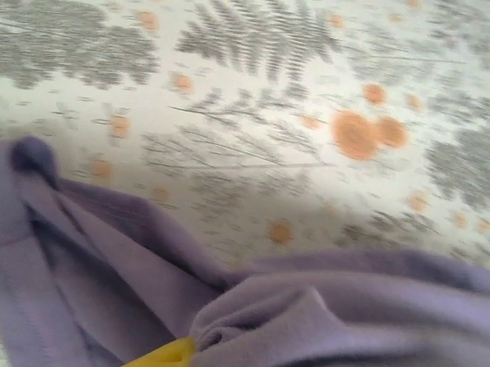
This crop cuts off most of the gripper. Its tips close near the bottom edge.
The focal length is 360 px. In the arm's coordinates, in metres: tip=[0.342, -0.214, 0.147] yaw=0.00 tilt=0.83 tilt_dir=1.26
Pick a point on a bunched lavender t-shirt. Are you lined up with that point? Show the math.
Bunched lavender t-shirt: at (341, 353)
Going straight down, the gripper lands at: (136, 350)
Offset right in the image ≈ 0.023 m
Offset up in the image ≈ 0.000 m
Image right, in the arm's axes = (cos(yaw), sin(yaw)) = (cos(0.00), sin(0.00)) = (1.000, 0.000)
Image up, in the arm's axes = (-sin(yaw), cos(yaw)) = (0.000, 1.000)
Move = offset right × image right + offset up × image up = 0.023 × (1.000, 0.000) + 0.000 × (0.000, 1.000) = (0.023, 0.000) m
Target = tip + move = (0.342, -0.214) + (0.023, 0.000) = (0.365, -0.214) m
Distance to move = √(0.023² + 0.000²) = 0.023 m
Lined up (within 0.02 m)? 0.023 ≥ 0.02, so no
